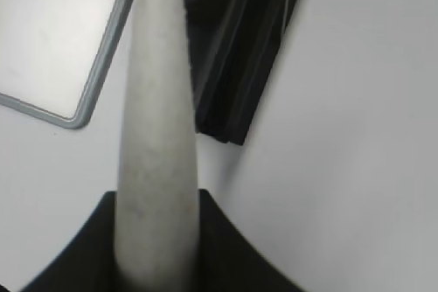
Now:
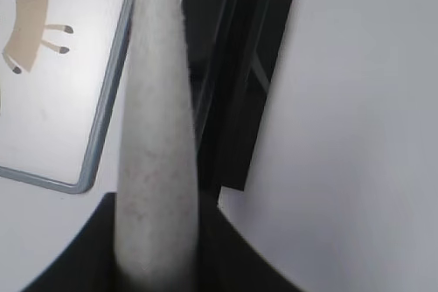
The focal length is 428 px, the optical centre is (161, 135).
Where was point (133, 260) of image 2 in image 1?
moved
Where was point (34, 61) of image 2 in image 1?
out of view
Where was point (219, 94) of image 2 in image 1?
[248, 12]
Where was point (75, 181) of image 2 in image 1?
[71, 114]
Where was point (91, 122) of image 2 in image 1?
[94, 54]
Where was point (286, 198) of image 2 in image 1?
[285, 153]
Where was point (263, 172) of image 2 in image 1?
[266, 124]
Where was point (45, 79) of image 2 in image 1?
[49, 2]
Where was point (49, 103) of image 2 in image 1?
[51, 28]
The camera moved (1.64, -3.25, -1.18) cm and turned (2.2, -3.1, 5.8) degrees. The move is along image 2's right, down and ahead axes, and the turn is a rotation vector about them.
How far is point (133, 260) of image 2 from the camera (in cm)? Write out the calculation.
In image 1: it moved, so can't triangulate
Depth ≈ 8.6 cm
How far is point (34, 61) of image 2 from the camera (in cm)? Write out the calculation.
In image 1: out of view, so can't triangulate
Depth ≈ 32.1 cm
